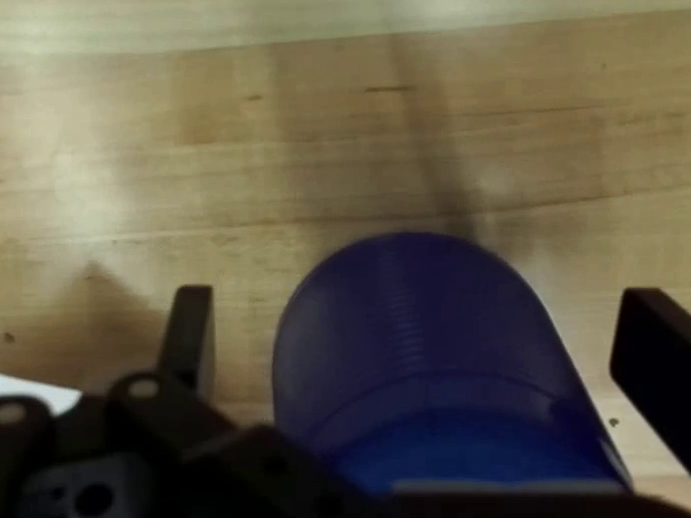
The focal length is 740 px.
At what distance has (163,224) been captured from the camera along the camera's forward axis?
209mm

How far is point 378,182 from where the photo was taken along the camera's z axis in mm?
206

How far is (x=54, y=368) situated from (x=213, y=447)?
0.482 ft

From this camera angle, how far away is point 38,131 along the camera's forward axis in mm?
203

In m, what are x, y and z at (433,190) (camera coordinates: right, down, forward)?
(0.024, -0.019, 0.206)

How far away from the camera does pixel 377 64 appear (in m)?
0.20

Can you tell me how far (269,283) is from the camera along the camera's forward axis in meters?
0.21

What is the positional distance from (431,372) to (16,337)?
13.8cm

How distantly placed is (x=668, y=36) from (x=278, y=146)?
0.11 m

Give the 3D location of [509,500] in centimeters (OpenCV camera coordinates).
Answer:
(2.0, 3.0, 9.6)

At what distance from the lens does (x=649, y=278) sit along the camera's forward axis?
0.696 ft

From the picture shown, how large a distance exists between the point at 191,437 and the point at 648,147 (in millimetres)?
155

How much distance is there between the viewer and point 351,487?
88mm

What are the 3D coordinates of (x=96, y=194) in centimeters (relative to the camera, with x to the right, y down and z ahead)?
(-7.2, -1.9, 20.7)

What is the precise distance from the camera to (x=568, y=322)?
0.21 m

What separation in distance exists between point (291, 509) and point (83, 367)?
6.15 inches

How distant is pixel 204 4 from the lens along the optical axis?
0.640 feet

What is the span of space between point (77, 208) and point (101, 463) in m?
0.12
